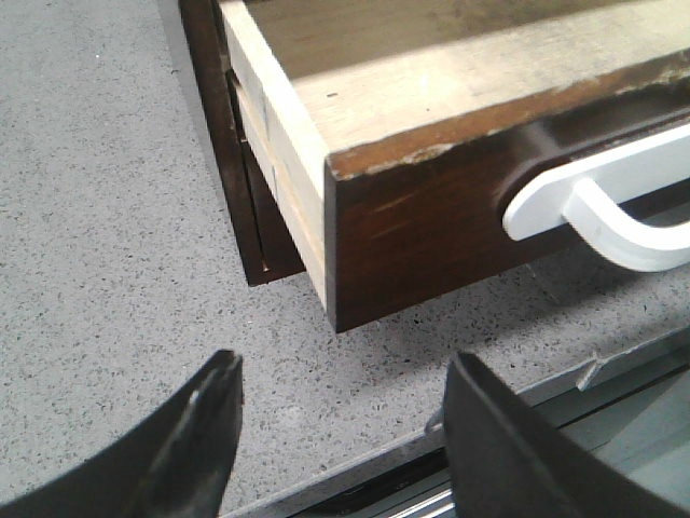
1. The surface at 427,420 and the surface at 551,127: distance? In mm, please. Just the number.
187
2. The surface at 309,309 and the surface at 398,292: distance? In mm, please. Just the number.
154
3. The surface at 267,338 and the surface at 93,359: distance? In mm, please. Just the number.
98
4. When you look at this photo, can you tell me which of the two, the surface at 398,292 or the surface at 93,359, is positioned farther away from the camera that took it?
surface at 93,359
